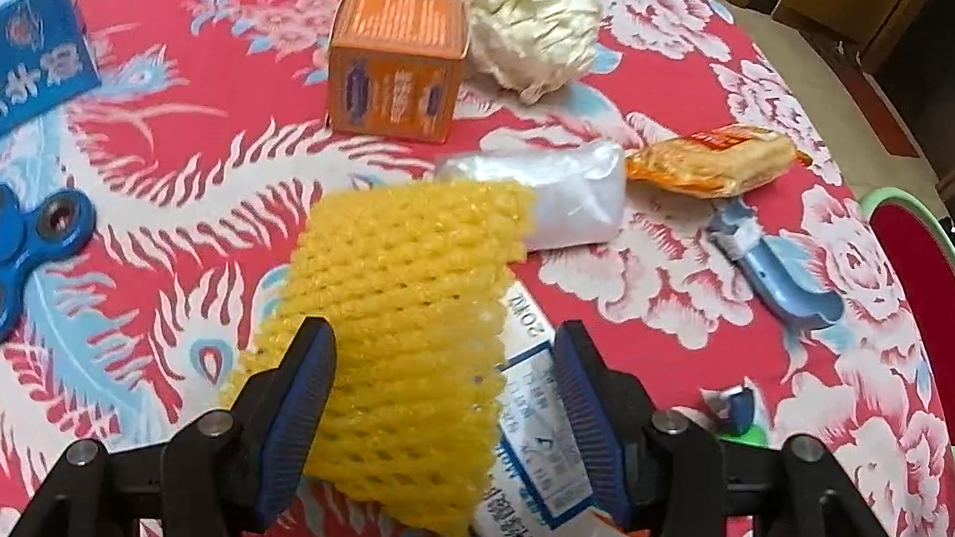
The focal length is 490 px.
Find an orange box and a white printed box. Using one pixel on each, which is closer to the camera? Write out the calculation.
Orange box: pixel (398, 69), depth ~ 16.5 cm
White printed box: pixel (552, 496), depth ~ 10.8 cm
Depths: 10.8 < 16.5
Answer: white printed box
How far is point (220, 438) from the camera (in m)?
0.068
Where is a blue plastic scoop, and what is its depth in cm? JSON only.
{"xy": [773, 270], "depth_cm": 17.5}
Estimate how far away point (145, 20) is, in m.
0.217
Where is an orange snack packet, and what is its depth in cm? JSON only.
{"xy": [710, 160], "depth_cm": 17.5}
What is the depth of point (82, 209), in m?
0.142
